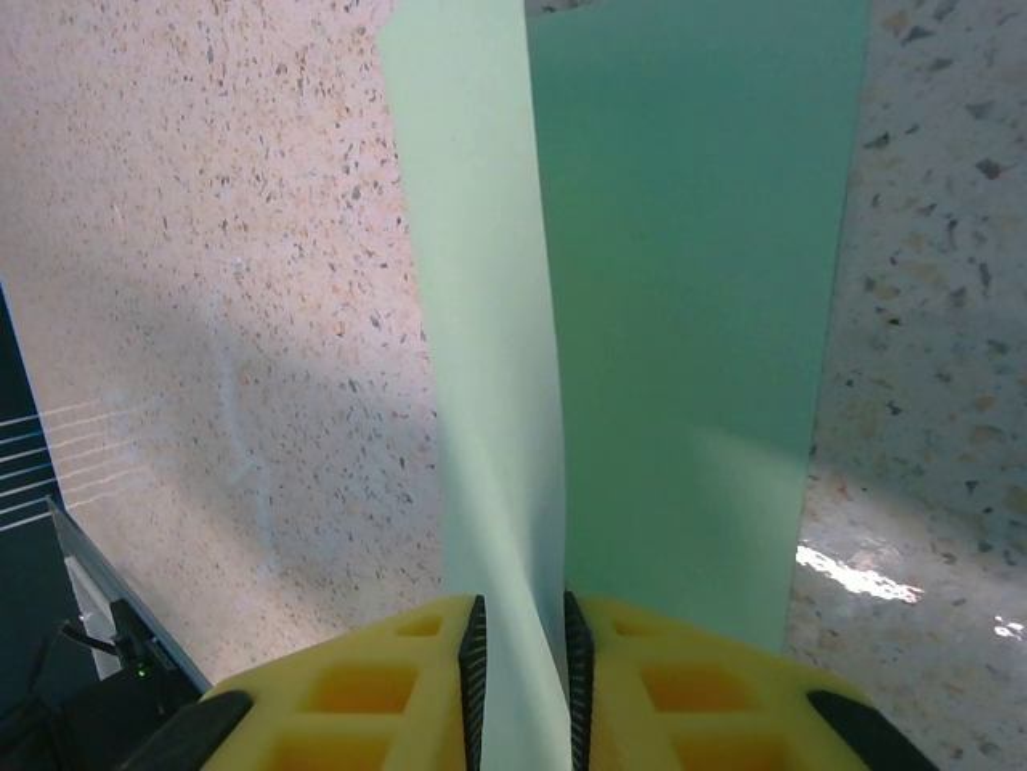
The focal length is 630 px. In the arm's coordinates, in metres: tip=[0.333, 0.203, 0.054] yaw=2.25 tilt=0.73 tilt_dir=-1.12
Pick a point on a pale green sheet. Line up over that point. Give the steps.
Pale green sheet: at (697, 119)
Where the gripper would land: (675, 511)
Offset right in the picture: about 0.000 m
Offset up in the picture: about 0.073 m
Picture right, in the arm's axes = (cos(yaw), sin(yaw)) = (cos(2.25), sin(2.25)) = (-0.628, 0.778)
Picture up, in the arm's axes = (-sin(yaw), cos(yaw)) = (-0.778, -0.628)
Move = offset right * picture right + offset up * picture up = 0.000 * (-0.628, 0.778) + 0.073 * (-0.778, -0.628) = (-0.057, -0.046) m
Target = tip + move = (0.333, 0.203) + (-0.057, -0.046) = (0.276, 0.157) m
Distance to move = sqrt((-0.057)^2 + (-0.046)^2) = 0.073 m
Already lined up (within 0.02 m)? 0.073 >= 0.02, so no
